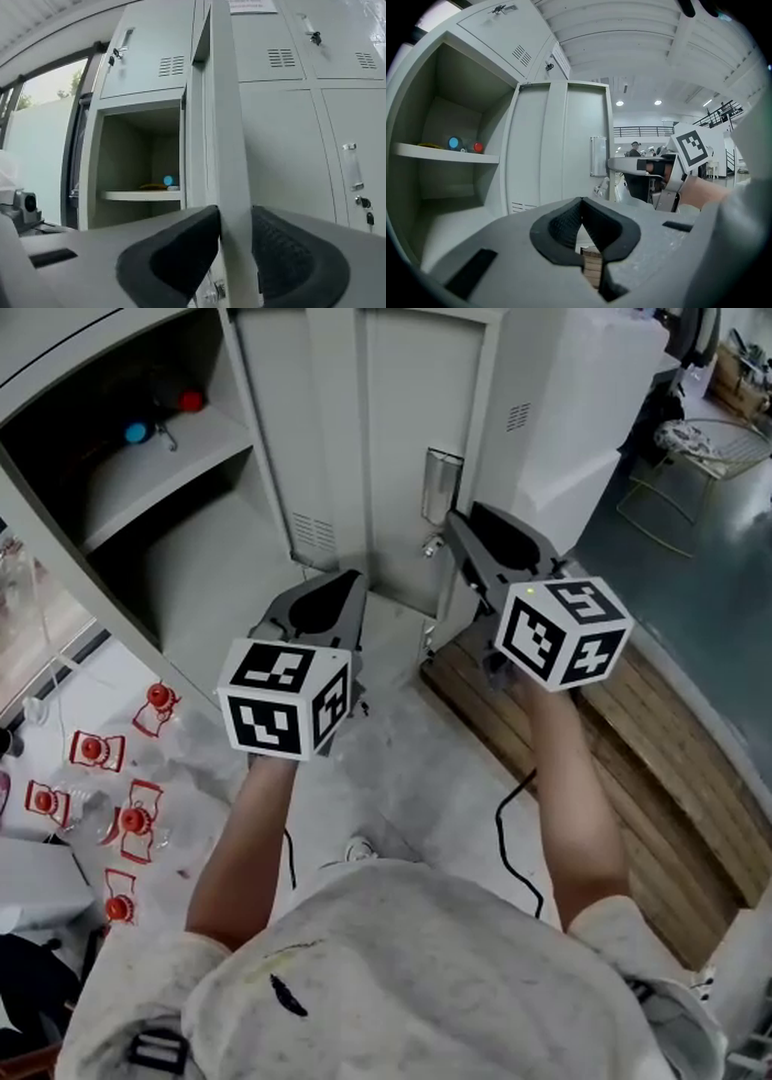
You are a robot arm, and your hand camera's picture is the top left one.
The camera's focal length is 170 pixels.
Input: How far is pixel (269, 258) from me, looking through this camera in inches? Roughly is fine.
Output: about 3 inches
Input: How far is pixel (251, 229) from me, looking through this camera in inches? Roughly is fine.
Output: about 4 inches
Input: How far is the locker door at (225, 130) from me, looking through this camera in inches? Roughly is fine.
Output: about 4 inches
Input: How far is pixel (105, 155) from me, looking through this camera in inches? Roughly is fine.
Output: about 19 inches
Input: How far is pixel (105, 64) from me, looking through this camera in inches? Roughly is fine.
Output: about 18 inches
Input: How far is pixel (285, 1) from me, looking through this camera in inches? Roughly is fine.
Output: about 14 inches
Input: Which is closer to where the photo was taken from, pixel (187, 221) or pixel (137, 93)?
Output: pixel (187, 221)
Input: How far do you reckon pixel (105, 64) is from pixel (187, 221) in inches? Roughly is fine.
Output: about 22 inches
